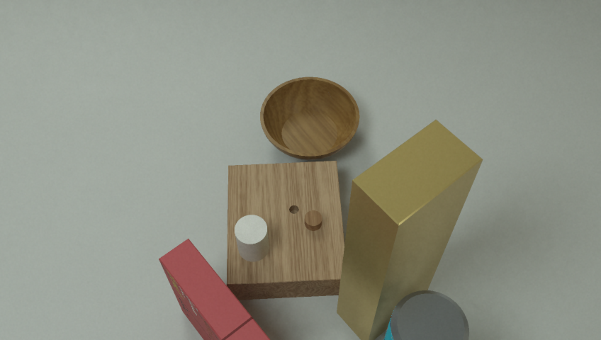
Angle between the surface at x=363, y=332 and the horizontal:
90°
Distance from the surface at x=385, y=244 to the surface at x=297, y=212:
19.8 cm
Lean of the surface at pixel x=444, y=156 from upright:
90°
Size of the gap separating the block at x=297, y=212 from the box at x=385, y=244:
0.7 cm
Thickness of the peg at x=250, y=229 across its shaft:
2.8 cm
